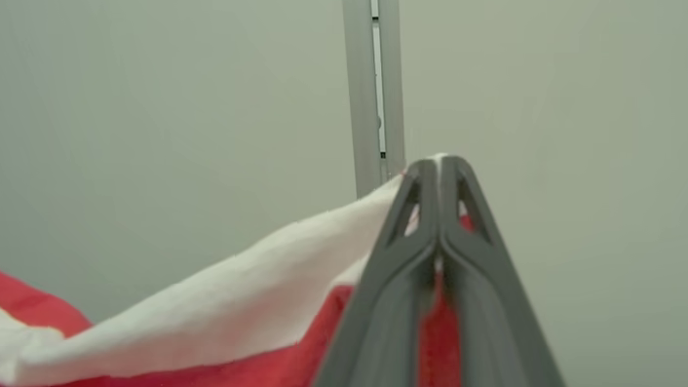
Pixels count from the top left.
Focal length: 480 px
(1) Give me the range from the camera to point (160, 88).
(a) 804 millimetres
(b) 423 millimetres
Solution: a
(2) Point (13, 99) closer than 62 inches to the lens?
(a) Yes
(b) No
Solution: a
